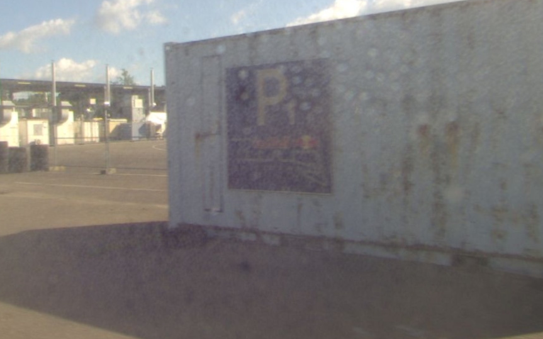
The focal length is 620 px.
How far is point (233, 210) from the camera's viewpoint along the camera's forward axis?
798 centimetres

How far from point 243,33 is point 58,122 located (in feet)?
213

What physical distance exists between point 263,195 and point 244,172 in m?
0.38

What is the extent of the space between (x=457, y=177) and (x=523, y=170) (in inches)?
23.6

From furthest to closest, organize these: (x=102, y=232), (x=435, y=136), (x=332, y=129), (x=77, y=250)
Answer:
(x=102, y=232) → (x=77, y=250) → (x=332, y=129) → (x=435, y=136)

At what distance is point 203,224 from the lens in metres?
8.28

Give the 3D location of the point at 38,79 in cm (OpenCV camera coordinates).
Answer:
(-2555, -951, 6509)

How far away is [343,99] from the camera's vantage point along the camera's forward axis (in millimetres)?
7053

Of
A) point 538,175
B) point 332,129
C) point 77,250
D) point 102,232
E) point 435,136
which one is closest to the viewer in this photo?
point 538,175

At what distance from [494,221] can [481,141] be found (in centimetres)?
75

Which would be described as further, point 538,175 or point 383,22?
point 383,22

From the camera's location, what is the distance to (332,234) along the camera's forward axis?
722 cm

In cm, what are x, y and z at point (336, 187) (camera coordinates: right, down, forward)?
(71, 19, 713)

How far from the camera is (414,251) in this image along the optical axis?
6.73 m

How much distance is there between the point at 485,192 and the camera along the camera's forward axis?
632cm

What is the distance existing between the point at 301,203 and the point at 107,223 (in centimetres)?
362

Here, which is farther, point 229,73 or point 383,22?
point 229,73

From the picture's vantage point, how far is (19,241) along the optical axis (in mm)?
8111

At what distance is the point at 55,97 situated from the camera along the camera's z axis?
218ft

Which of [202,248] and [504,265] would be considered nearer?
[504,265]

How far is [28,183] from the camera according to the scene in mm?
16708

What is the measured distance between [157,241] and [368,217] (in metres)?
2.78

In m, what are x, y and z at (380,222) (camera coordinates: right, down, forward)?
(1.15, 0.55, 6.90)
